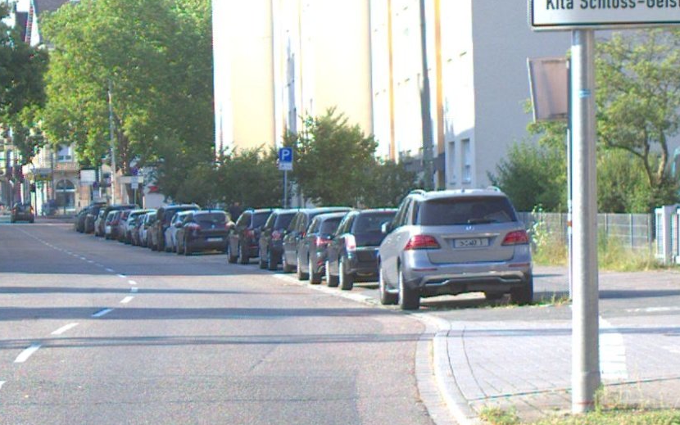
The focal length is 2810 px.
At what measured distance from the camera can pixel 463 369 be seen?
23.4 m

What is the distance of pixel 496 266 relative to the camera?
40.5 m

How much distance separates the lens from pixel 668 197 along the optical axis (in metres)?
61.0

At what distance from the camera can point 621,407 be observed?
18.8 metres

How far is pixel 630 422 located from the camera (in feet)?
57.9

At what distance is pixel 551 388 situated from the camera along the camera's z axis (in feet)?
69.2

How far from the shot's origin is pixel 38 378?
23394 millimetres

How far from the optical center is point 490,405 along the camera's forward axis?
19917mm

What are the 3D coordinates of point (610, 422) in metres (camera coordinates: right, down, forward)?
(1.69, 1.31, 17.68)

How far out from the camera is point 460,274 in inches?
1606
